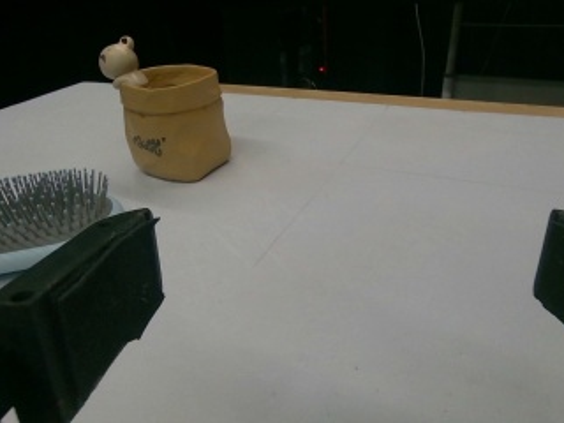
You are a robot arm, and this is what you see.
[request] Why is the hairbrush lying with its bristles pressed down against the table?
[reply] It isn't; its bristles point up.
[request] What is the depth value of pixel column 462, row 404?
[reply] The depth is 0.143 meters.
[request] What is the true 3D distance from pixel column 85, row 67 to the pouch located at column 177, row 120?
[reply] Somewhere around 1.320 meters.
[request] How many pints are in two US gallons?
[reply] 16 pints
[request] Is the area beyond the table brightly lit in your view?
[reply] No, it's mostly dark.
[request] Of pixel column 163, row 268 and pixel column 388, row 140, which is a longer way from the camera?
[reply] It's pixel column 388, row 140.
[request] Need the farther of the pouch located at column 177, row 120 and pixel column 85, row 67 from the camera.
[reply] Pixel column 85, row 67 sits farther back.
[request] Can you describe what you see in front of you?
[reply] I see a white tabletop with a tan, sack-shaped pot that has a small pale figure on its rim. A hairbrush is partly in view at the left, and my two dark gripper fingers show at the sides. The background behind the table is mostly dark.
